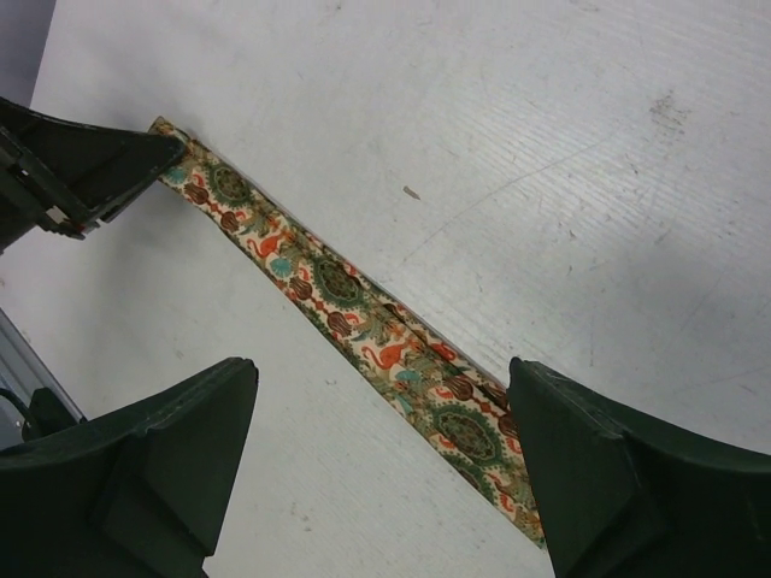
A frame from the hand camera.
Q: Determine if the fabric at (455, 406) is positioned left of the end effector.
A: No.
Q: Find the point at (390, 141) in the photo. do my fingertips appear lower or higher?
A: Lower.
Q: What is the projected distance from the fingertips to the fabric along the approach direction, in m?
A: 0.036 metres.
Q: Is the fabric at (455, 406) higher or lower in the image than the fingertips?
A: Lower.
